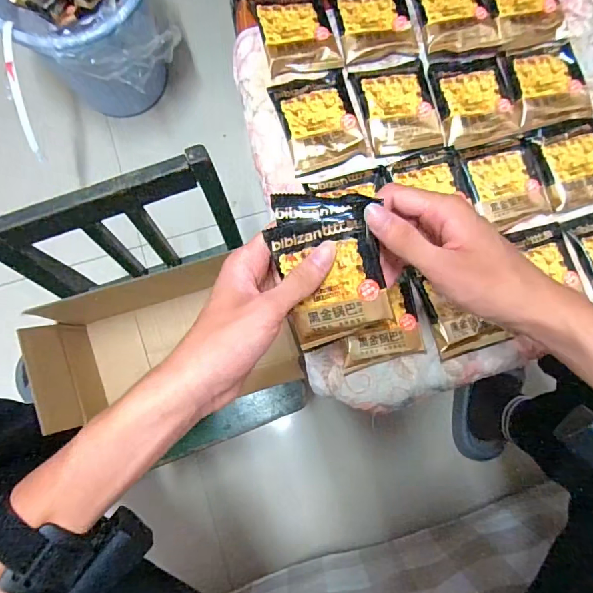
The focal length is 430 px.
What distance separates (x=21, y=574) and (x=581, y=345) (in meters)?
0.346

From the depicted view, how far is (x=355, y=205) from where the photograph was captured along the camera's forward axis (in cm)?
29.9

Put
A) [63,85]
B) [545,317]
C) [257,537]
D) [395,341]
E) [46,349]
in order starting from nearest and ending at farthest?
1. [545,317]
2. [395,341]
3. [46,349]
4. [257,537]
5. [63,85]

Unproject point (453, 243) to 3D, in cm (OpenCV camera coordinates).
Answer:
(10.5, -3.5, 28.2)

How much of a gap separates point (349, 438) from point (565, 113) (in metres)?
0.644

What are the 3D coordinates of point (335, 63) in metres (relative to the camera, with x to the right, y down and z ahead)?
(0.040, -0.235, 0.432)

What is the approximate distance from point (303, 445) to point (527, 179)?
623mm

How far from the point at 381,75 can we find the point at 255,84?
0.125 metres

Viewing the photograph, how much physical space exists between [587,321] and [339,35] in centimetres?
35.4

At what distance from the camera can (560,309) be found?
264 millimetres

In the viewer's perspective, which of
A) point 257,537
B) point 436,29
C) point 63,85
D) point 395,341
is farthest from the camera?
point 63,85

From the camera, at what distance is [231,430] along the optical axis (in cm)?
60.4

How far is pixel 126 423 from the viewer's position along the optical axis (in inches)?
10.00

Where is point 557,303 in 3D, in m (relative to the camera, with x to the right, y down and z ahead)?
(0.165, 0.005, 0.266)

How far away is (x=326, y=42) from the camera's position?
429mm

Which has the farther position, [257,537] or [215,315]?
[257,537]

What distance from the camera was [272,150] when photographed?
418mm

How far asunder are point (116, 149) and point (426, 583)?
93.9 centimetres

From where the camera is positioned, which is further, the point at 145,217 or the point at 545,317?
the point at 145,217

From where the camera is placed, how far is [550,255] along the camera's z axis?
1.317 feet

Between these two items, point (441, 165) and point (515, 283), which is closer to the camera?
point (515, 283)

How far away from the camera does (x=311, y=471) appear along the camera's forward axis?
82.3cm

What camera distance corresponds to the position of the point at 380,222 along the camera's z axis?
28.6cm
